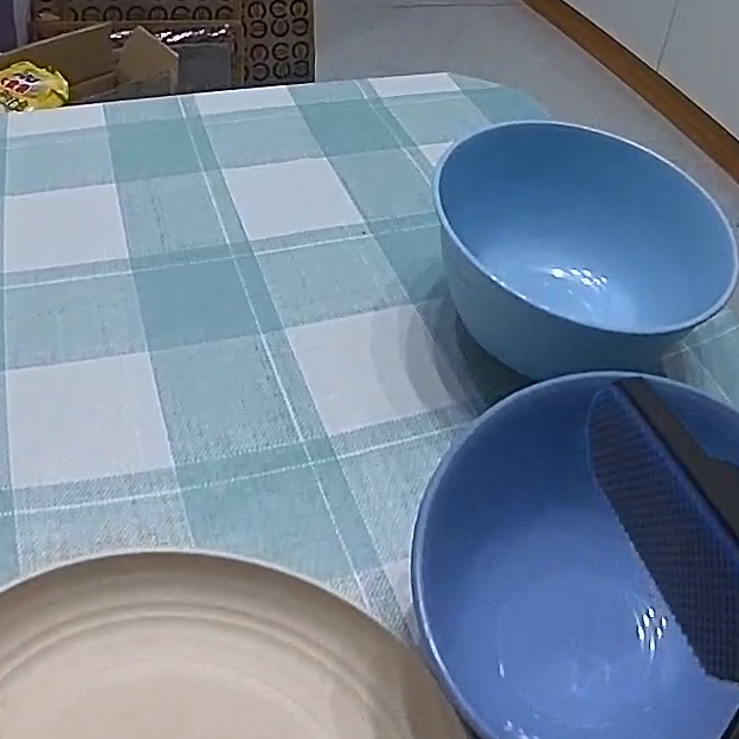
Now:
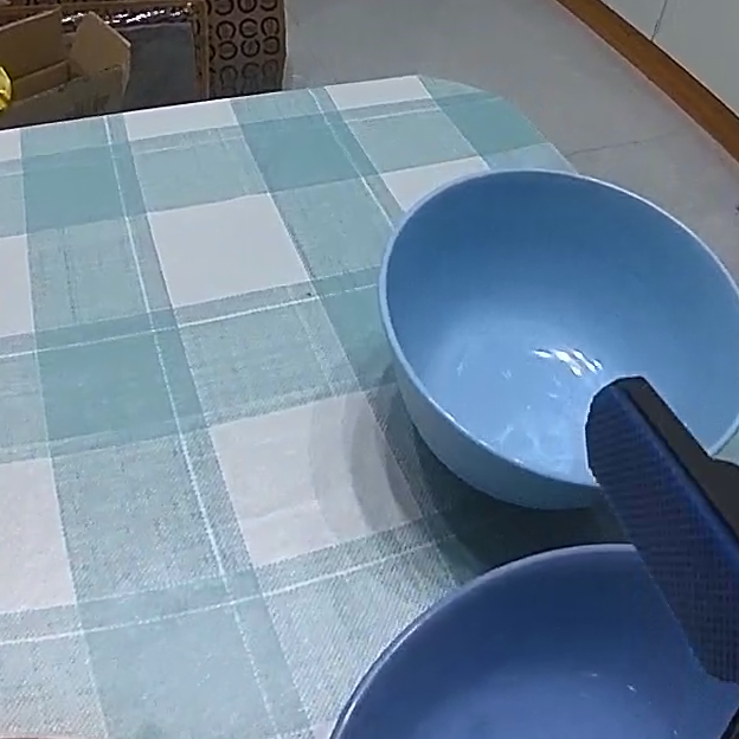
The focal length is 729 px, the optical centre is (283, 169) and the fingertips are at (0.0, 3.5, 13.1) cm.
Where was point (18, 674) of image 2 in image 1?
[119, 529]
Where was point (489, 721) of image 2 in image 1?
[541, 554]
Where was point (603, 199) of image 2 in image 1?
[619, 151]
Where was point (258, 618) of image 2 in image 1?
[334, 476]
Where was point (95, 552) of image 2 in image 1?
[190, 424]
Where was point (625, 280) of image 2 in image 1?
[633, 215]
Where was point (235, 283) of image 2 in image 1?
[300, 223]
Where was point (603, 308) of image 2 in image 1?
[616, 240]
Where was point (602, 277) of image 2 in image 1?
[614, 214]
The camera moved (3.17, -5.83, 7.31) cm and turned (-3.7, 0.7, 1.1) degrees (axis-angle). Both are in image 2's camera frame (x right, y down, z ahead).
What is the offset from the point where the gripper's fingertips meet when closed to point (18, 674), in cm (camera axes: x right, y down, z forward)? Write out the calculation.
In image 1: (119, 529)
Lens distortion: too large to triangulate
Depth by eye ≈ 22.0 cm
Right of the camera ≈ -10.4 cm
Down from the camera ≈ 19.7 cm
From the fingertips = (right, down, depth) − fingertips = (-10.4, 19.7, 22.0) − (0.0, 3.5, 13.1) = (-10.4, 16.2, 8.9) cm
Would the fingertips close on that exact spot? no
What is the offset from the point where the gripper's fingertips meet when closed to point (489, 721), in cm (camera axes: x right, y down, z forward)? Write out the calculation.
In image 1: (541, 554)
Lens distortion: too large to triangulate
Depth by eye ≈ 20.0 cm
Right of the camera ≈ 7.5 cm
Down from the camera ≈ 20.0 cm
From the fingertips = (right, down, depth) − fingertips = (7.5, 20.0, 20.0) − (0.0, 3.5, 13.1) = (7.5, 16.5, 6.9) cm
Would the fingertips close on that exact spot? no
